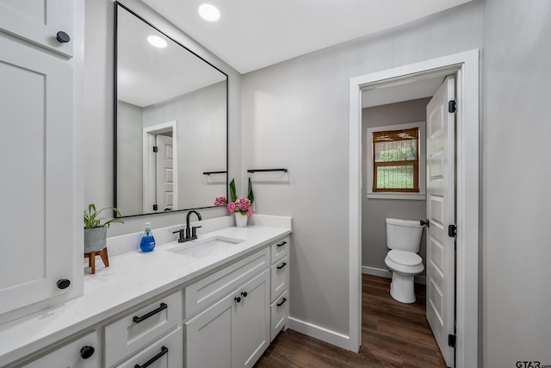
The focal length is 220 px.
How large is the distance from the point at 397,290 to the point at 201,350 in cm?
220

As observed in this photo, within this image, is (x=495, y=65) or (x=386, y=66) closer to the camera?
(x=495, y=65)

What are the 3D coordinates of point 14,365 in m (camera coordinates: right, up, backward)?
(-0.67, -0.46, -0.55)

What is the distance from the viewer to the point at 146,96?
4.68ft

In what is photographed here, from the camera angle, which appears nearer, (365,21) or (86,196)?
(86,196)

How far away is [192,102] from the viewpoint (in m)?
1.75

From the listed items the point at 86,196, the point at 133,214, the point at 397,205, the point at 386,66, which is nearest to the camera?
the point at 86,196

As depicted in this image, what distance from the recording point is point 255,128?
2.17m

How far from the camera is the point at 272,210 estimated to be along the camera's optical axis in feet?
6.80

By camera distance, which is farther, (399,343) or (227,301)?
(399,343)

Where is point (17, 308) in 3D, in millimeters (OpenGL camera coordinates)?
(-781, -376, -652)

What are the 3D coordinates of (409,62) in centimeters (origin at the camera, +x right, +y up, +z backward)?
(95, 86, -152)

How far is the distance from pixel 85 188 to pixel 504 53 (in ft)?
7.39

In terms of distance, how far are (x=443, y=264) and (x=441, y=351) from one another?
68 centimetres

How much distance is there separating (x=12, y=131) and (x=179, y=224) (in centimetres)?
107

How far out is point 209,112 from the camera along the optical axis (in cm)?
190

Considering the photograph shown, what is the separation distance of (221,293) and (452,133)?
1837 millimetres

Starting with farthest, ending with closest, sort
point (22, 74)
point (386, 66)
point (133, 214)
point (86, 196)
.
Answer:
point (386, 66) > point (133, 214) > point (86, 196) > point (22, 74)

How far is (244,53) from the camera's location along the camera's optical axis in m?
1.90

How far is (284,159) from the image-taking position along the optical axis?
2.01 meters

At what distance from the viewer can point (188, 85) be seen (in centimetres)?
172

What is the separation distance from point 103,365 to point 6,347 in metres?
0.29

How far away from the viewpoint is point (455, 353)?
1.48 meters
